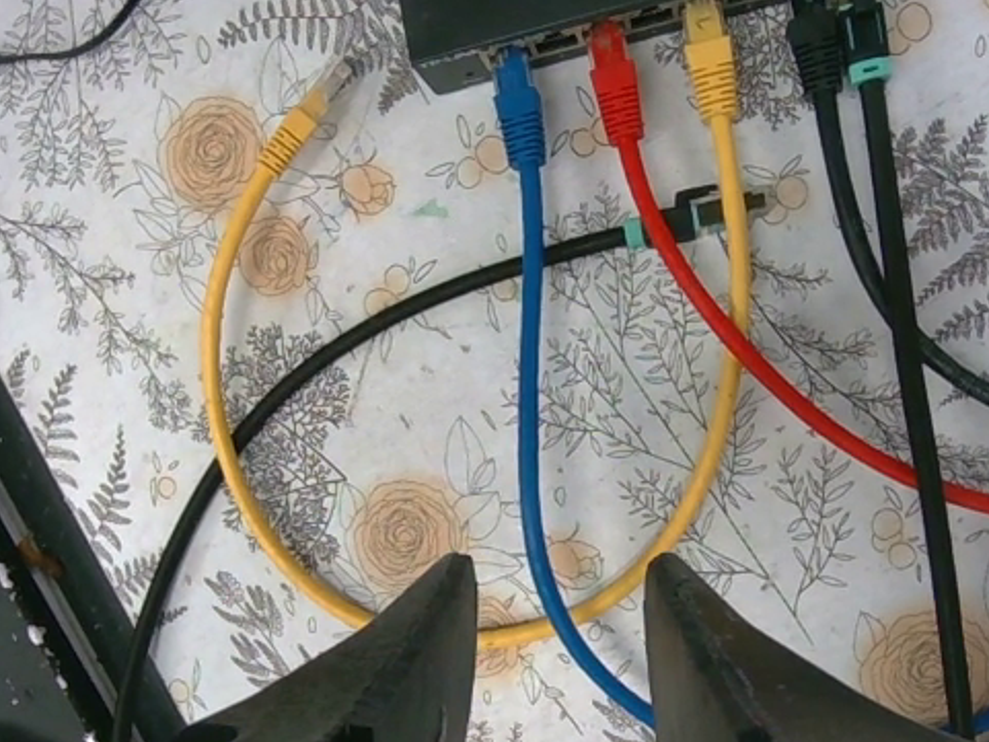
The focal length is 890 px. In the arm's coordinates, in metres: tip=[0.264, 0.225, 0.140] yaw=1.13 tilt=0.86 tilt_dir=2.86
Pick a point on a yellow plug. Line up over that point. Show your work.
Yellow plug: at (710, 56)
Where the gripper would land: (642, 506)
Offset right in the picture ≈ 0.023 m
Offset up in the picture ≈ 0.131 m
Picture right, in the arm's axes = (cos(yaw), sin(yaw)) = (cos(1.13), sin(1.13)) = (0.427, 0.904)
Picture up, in the arm's axes = (-sin(yaw), cos(yaw)) = (-0.904, 0.427)
Move = offset right × picture right + offset up × picture up = 0.023 × (0.427, 0.904) + 0.131 × (-0.904, 0.427) = (-0.109, 0.077) m
Target = tip + move = (0.264, 0.225) + (-0.109, 0.077) = (0.155, 0.302) m
Distance to move = √((-0.109)² + 0.077²) = 0.133 m
Lined up already (within 0.02 m)? 0.133 ≥ 0.02, so no
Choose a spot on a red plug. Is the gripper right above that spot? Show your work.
Red plug: at (611, 66)
Where the gripper would land: (642, 506)
Offset right in the picture ≈ -0.006 m
Offset up in the picture ≈ 0.130 m
Picture right, in the arm's axes = (cos(yaw), sin(yaw)) = (cos(1.13), sin(1.13)) = (0.427, 0.904)
Picture up, in the arm's axes = (-sin(yaw), cos(yaw)) = (-0.904, 0.427)
Move = offset right × picture right + offset up × picture up = -0.006 × (0.427, 0.904) + 0.130 × (-0.904, 0.427) = (-0.120, 0.050) m
Target = tip + move = (0.264, 0.225) + (-0.120, 0.050) = (0.144, 0.275) m
Distance to move = √((-0.120)² + 0.050²) = 0.130 m
Lined up (within 0.02 m)? 0.130 ≥ 0.02, so no
